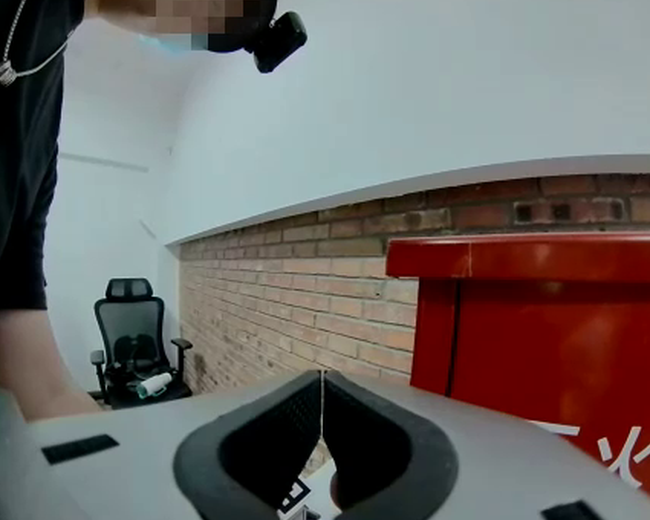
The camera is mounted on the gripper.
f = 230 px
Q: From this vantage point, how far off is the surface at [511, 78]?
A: 259 mm
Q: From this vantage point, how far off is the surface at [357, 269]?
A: 632 mm
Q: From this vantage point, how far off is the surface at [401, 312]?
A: 541 mm
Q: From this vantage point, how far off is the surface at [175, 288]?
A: 1984 mm
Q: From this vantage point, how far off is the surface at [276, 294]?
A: 882 mm
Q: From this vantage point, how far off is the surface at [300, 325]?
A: 781 mm
